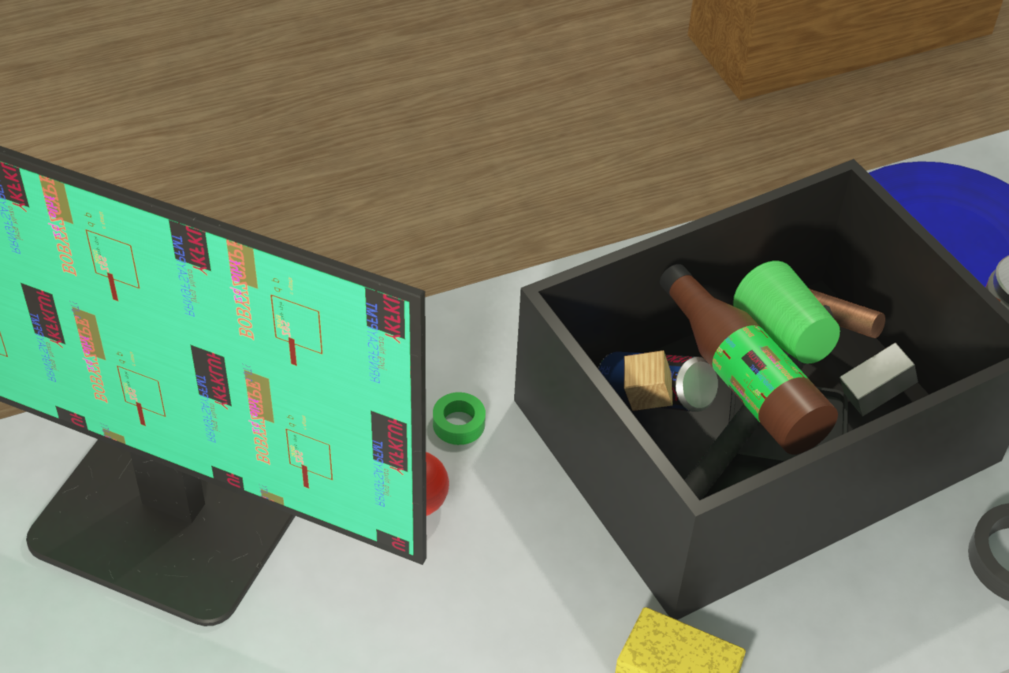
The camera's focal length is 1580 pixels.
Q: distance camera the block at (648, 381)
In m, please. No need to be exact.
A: 1.5 m
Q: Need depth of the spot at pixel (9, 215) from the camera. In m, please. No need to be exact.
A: 1.3 m
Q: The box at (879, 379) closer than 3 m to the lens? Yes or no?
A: yes
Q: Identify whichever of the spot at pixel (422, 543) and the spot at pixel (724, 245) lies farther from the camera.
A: the spot at pixel (724, 245)
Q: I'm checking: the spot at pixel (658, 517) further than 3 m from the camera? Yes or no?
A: no
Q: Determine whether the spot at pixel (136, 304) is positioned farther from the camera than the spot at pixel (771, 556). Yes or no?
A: no
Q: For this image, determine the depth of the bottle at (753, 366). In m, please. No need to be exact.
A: 1.5 m
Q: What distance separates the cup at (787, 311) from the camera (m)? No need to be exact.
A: 1.5 m
